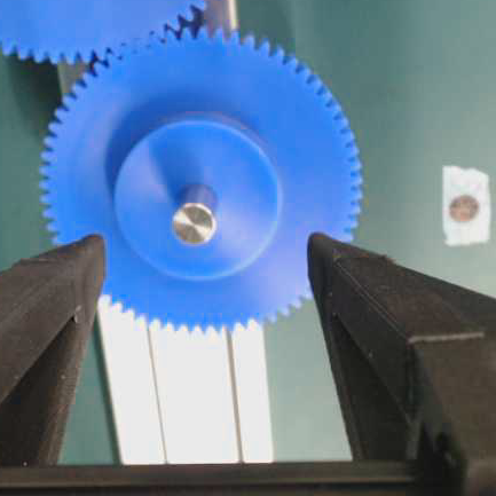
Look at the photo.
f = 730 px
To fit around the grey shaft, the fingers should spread 1.1 centimeters.
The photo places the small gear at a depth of 22.2 centimeters.
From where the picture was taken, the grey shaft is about 20.7 centimeters away.
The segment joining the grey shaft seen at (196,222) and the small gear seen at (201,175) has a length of 2.1 centimeters.
